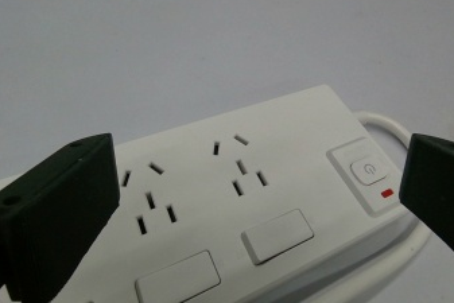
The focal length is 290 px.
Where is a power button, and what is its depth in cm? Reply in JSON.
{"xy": [369, 170], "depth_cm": 14.5}
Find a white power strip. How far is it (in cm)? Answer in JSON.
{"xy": [260, 186], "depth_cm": 13.5}
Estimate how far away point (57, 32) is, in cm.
21.3
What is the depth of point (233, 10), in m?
0.252
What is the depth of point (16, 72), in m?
0.189
